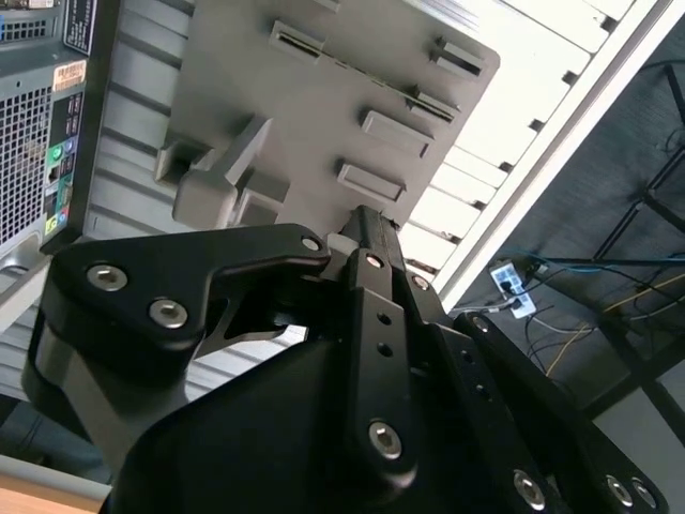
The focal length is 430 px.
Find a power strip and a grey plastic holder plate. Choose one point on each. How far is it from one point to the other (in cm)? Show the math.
Power strip: at (505, 275), depth ≈ 138.1 cm
Grey plastic holder plate: at (338, 115), depth ≈ 33.4 cm
Difference in the image plane ≈ 56.9 cm
Depth difference = 138.1 − 33.4 = 104.7 cm
Straight-line distance = √(difference in the image plane² + depth difference²) = √(56.9² + 104.7²) = 119.2 cm
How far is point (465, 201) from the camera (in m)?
0.380
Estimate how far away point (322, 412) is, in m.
0.075
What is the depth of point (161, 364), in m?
0.070
